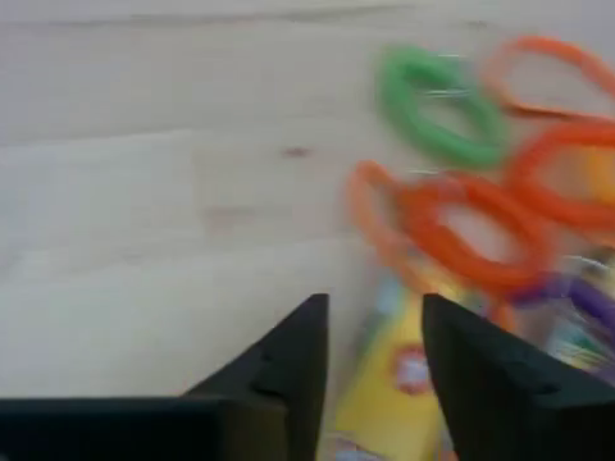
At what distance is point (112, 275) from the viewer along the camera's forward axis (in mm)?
141

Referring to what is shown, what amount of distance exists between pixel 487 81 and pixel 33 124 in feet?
0.575

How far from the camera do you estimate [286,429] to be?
58 millimetres

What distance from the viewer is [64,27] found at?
0.160 m

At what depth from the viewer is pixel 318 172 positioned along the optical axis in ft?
0.513

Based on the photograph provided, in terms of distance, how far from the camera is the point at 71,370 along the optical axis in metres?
0.134

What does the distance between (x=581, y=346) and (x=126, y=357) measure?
15.4 centimetres

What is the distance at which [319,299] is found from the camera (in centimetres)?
10.2

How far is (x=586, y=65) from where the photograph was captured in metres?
0.178

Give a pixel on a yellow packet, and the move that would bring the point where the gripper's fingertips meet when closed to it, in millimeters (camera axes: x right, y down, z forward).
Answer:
[400, 384], offset (11, 29, 21)

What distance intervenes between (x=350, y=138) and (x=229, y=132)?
4.5 centimetres

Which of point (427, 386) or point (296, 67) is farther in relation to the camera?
point (296, 67)

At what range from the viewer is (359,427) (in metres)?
0.129

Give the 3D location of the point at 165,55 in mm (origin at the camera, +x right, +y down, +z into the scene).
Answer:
(-53, -66, 161)

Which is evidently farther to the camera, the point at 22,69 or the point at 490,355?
the point at 22,69

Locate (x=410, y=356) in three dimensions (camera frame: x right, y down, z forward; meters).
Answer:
(0.034, 0.041, 0.132)

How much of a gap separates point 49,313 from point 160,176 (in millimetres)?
56
